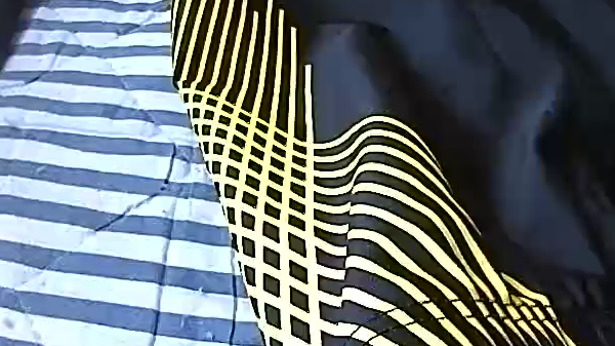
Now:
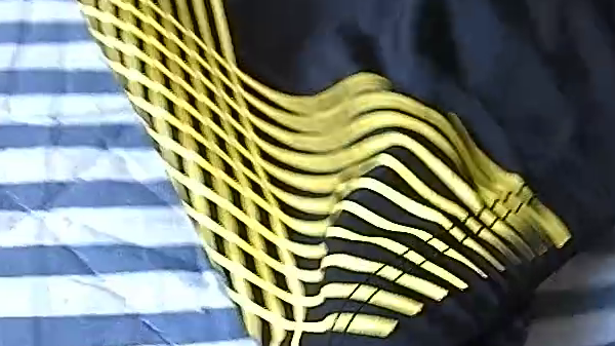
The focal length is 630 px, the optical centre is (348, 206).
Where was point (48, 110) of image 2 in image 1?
out of view
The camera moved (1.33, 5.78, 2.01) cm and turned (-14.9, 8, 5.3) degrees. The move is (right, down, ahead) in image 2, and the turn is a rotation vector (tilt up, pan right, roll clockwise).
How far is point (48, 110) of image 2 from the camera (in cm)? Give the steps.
In image 1: out of view, so can't triangulate
Estimated depth ≈ 21.1 cm
